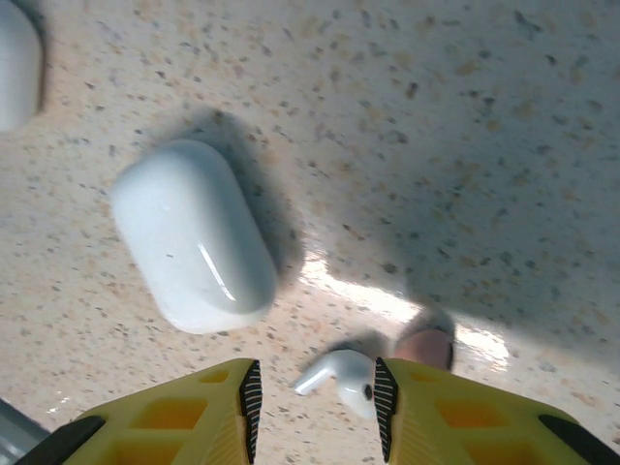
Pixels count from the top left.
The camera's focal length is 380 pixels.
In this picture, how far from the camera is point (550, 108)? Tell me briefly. 8.3 cm.
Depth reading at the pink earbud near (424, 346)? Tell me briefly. 10.7 cm, roughly.
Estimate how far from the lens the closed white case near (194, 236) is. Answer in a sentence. It's roughly 10.7 cm from the lens.
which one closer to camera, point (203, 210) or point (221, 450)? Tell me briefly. Closer: point (221, 450)
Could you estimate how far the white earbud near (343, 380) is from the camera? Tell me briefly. 11.5 cm.
